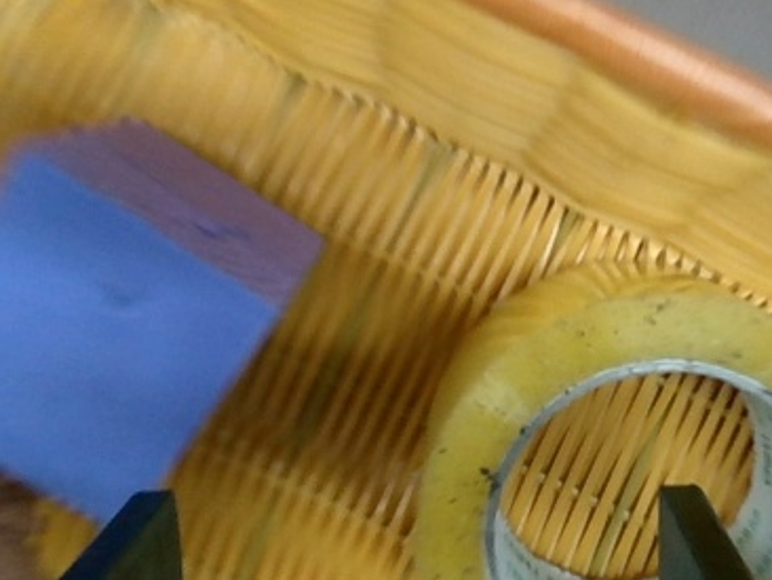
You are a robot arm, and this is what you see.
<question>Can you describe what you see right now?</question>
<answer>I'm looking down into a yellowish woven basket with an orange-brown rim. A blue and purple block is on the left, and a roll of yellowish tape is on the lower right. Two dark gripper tips show at the bottom edge of the view.</answer>
<question>the purple cube @ (91, 306) relative to the jaws, all three axes please</question>
<answer>Left by 6.6 cm / up by 3.9 cm / forward by 0.5 cm</answer>
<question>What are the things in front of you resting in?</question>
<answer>A yellowish woven basket or tray</answer>
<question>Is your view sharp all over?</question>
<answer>No, it's blurry in places, especially towards the left side.</answer>
<question>how far do the fingers have to go forward to get to the tape @ (471, 433)</question>
<answer>1.4 cm</answer>
